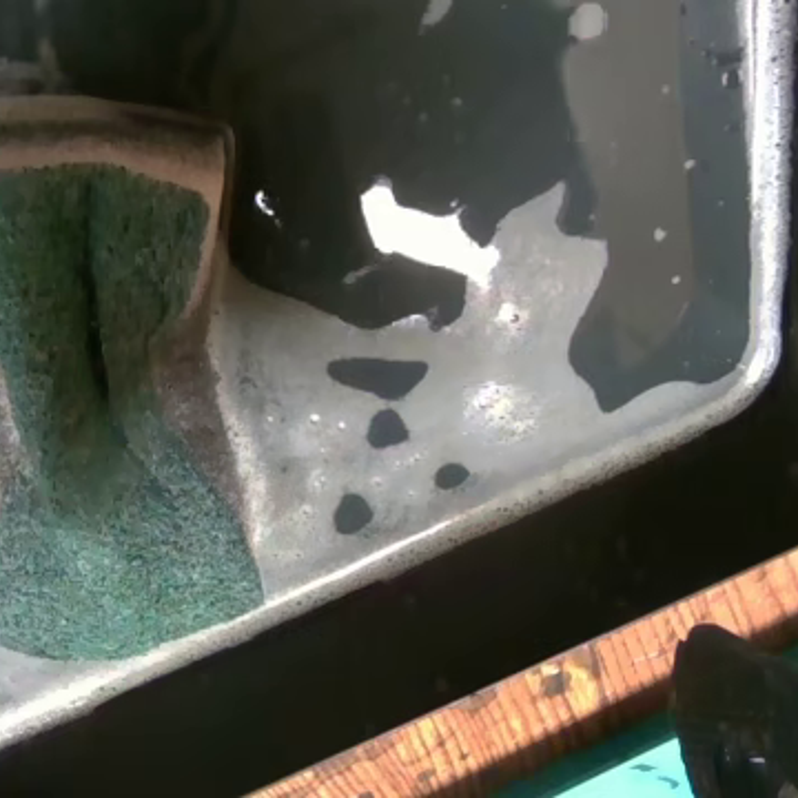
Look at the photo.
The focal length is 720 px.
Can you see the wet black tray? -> Yes
